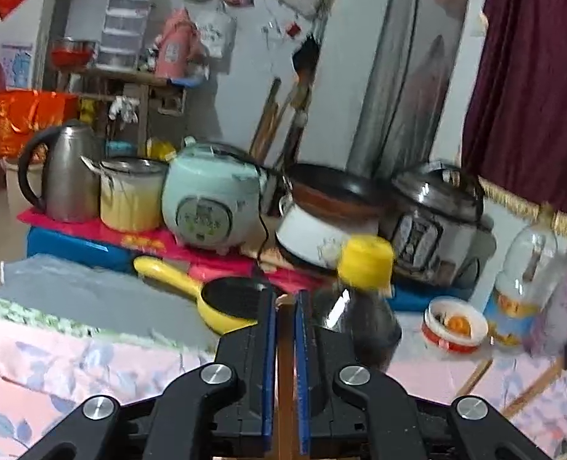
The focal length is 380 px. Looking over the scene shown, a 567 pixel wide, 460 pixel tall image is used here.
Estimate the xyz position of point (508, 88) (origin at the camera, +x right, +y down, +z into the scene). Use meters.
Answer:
(0.582, -0.356, 0.800)

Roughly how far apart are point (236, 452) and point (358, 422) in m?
0.027

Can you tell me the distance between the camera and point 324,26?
6.359 ft

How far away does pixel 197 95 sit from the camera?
2.117 m

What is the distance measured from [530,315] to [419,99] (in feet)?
5.729

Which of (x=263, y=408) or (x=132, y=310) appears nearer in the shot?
(x=263, y=408)

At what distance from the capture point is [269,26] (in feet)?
6.484

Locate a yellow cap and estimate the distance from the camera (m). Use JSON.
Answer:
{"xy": [365, 262], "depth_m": 0.226}

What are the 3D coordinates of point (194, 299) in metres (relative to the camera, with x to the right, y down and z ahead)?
(-0.154, 0.121, 0.636)

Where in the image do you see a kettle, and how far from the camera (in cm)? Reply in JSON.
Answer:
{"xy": [61, 174], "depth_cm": 73.9}

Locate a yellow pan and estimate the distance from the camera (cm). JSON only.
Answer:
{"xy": [216, 297], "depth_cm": 58.3}

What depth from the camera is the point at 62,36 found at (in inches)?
71.66

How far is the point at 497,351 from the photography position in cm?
57.5

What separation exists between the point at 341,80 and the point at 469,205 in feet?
4.631

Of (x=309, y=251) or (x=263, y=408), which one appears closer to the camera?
(x=263, y=408)

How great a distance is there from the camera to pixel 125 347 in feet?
1.450

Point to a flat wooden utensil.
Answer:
(287, 408)

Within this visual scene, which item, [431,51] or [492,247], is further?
[431,51]

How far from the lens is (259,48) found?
6.670 feet

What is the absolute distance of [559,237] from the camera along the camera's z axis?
60.8 centimetres

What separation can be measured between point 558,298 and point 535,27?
0.651 metres
